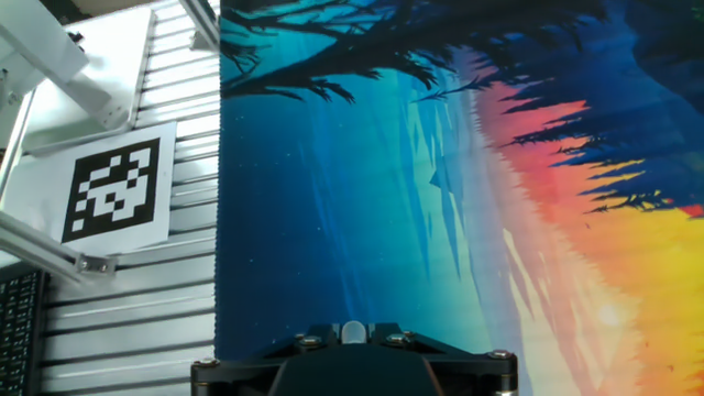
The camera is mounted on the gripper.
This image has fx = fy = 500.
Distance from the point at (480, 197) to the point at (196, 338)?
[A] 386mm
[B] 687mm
A
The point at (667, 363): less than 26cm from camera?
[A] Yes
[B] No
B
